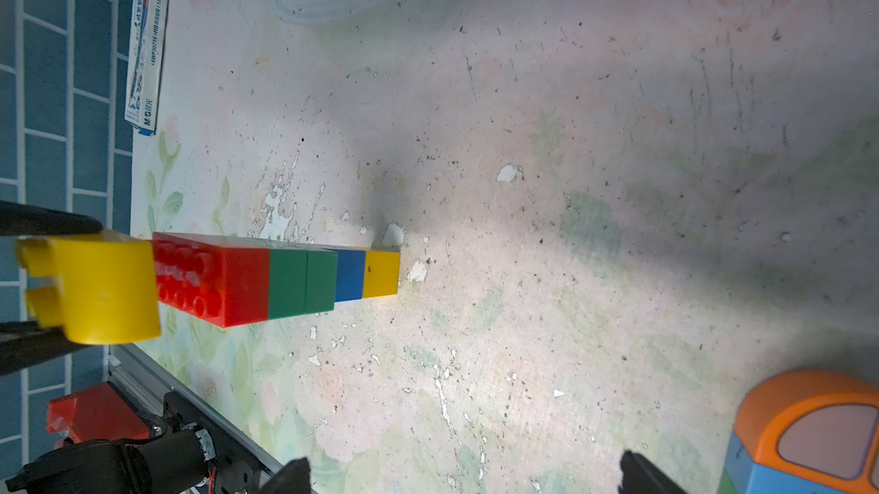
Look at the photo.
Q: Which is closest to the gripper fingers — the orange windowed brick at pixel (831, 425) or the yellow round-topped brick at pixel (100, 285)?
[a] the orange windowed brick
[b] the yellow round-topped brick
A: b
